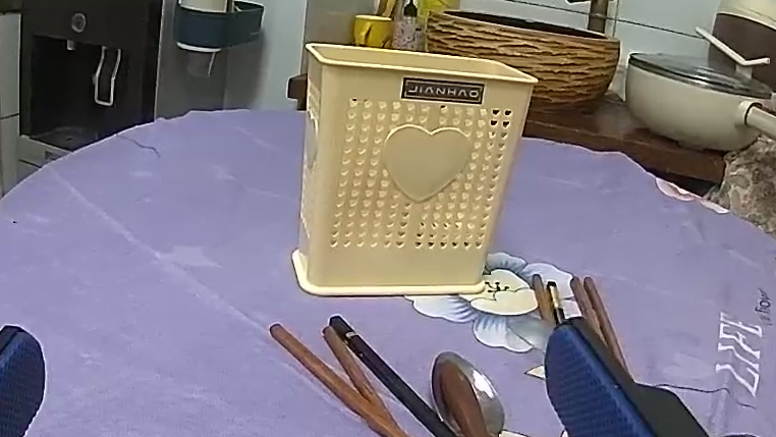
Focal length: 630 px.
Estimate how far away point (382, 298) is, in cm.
41.1
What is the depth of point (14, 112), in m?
1.17
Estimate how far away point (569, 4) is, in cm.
133.2
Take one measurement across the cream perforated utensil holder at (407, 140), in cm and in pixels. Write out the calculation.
Real size ≈ 13.6 cm
Edge pixels: (304, 168), (507, 181)
Size in the image = √((507 - 304)² + (181 - 168)²) = 203 px
